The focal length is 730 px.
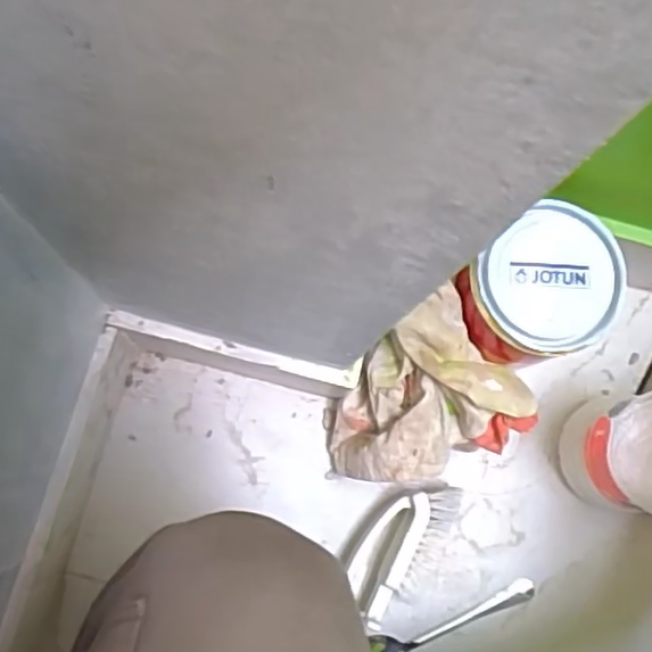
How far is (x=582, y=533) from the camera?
0.609 m

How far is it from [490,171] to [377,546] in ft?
1.533

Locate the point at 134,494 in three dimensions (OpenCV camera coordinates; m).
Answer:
(-0.153, 0.135, 0.576)

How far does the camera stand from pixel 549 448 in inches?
24.24

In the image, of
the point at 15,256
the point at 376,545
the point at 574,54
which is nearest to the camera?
the point at 574,54

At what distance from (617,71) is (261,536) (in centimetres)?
22.0

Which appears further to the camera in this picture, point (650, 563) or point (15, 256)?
point (650, 563)

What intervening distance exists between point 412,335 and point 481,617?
0.810 feet

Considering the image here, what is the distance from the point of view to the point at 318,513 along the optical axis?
0.587 meters

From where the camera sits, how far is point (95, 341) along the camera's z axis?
0.489m

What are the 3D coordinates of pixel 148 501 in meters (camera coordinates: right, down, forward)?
(-0.142, 0.141, 0.578)

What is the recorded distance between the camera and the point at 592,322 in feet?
1.652

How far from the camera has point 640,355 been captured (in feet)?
2.093

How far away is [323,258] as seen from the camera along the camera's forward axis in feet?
0.840

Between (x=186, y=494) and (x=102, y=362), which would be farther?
(x=186, y=494)

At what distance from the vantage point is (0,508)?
1.292 ft

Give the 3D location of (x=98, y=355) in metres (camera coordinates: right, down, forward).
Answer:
(-0.156, 0.020, 0.496)

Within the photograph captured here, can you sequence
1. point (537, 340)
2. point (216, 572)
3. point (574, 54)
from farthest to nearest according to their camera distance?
1. point (537, 340)
2. point (216, 572)
3. point (574, 54)

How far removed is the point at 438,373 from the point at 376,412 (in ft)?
0.188

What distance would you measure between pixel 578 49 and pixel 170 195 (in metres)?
0.149

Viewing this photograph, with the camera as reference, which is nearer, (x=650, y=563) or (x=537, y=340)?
(x=537, y=340)

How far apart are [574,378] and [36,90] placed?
0.543 metres

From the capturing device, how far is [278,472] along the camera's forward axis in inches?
23.18
